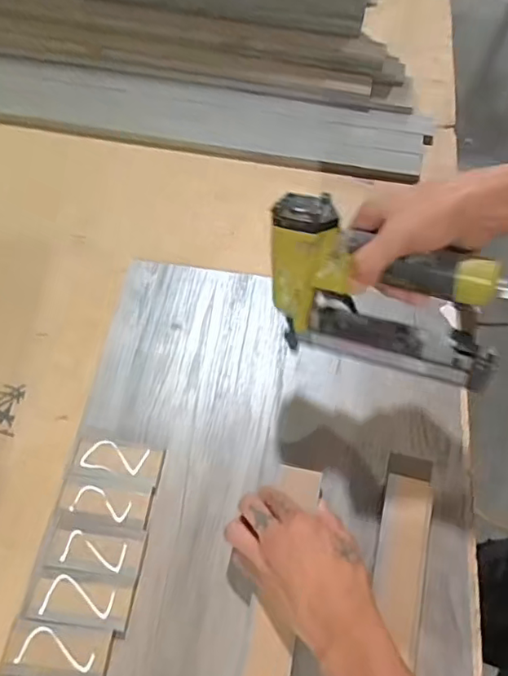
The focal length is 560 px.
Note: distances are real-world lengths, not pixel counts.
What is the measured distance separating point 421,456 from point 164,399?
0.831 feet

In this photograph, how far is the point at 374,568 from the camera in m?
0.467

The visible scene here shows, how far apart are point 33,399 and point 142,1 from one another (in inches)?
27.32

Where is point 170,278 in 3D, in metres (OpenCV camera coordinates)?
(-0.095, -0.067, 0.642)

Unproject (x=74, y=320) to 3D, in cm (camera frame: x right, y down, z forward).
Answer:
(-19.2, -1.8, 61.0)

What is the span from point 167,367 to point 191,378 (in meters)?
0.027

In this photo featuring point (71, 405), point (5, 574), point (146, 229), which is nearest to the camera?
point (5, 574)

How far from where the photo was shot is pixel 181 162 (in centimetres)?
74.2

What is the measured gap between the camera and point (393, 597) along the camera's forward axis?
45.3 centimetres

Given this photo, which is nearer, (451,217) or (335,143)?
(451,217)

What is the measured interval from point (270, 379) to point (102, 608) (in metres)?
0.259

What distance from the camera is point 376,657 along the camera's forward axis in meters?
0.347

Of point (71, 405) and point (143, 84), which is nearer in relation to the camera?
point (71, 405)

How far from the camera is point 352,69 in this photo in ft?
2.691

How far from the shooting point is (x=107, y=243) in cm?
67.2

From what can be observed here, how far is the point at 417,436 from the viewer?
535mm

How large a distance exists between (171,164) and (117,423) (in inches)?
14.32

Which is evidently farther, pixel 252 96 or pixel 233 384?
pixel 252 96

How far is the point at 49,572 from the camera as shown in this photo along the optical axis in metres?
0.459

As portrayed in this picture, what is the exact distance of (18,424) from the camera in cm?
54.9

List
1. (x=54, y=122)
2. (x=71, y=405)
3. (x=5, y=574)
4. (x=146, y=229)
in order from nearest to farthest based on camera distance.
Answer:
(x=5, y=574), (x=71, y=405), (x=146, y=229), (x=54, y=122)

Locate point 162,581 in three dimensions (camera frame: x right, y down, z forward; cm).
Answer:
(-7.6, 20.3, 46.0)

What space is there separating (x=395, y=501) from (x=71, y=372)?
342 millimetres
